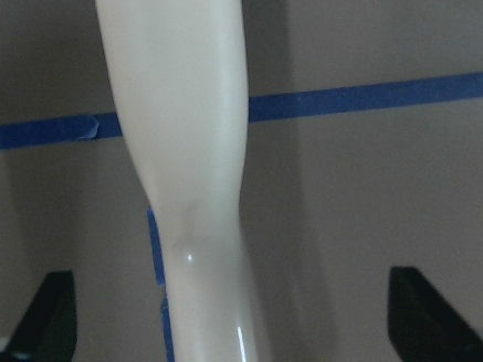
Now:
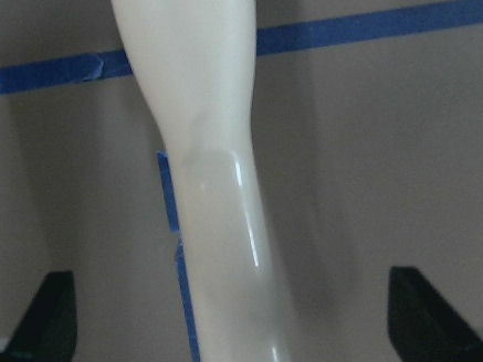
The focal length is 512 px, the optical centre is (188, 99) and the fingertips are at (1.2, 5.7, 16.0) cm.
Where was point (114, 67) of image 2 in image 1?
[109, 128]
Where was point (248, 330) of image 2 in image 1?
out of view
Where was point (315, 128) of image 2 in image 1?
[300, 191]
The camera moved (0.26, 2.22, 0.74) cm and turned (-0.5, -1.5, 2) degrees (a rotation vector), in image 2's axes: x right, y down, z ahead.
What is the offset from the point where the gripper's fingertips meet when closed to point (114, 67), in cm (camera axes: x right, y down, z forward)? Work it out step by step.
Match in image 1: (109, 128)
Lens distortion: small
Corrected for the turn = (109, 128) rotated by (0.5, 1.5, -2) degrees = (124, 126)
Shift in y = 126 - 67 = 59 px
Pixels from centre = 126 - 99 = 27 px
Depth = (focal length * move down - pixels from centre * move ahead) / shift = (512 * 2.22 - 27 * 0.74) / 59 = (1136.64 - 19.98) / 59 = 1116.66 / 59 = 18.9 cm
Right of the camera = (x - centre x) * depth / focal length = (114 - 188) * 18.9 / 512 = -2.7 cm
Down from the camera = (y - centre y) * depth / focal length = (67 - 99) * 18.9 / 512 = -1.2 cm
From the fingertips = (right, down, depth) - fingertips = (-2.7, -1.2, 18.9) - (1.2, 5.7, 16.0) = (-3.9, -6.9, 2.9) cm
Between the fingers? no
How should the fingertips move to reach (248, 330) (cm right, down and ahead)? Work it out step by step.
Match in image 1: out of view, so can't triangulate
Estimated depth ≈ 14.2 cm
Right of the camera = (x - centre x) * depth / focal length = (248 - 188) * 14.2 / 512 = 1.7 cm
Down from the camera = (y - centre y) * depth / focal length = (330 - 99) * 14.2 / 512 = 6.4 cm
From the fingertips = (right, down, depth) - fingertips = (1.7, 6.4, 14.2) - (1.2, 5.7, 16.0) = (0.5, 0.7, -1.8) cm
Between the fingers? yes
